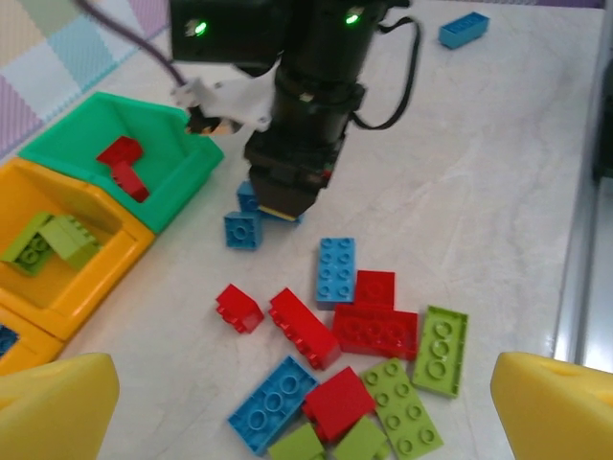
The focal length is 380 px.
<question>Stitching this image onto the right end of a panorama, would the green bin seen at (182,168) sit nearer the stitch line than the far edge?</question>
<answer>Yes</answer>
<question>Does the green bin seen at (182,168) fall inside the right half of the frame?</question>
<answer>No</answer>
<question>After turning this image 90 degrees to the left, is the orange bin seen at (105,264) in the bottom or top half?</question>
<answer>Bottom</answer>
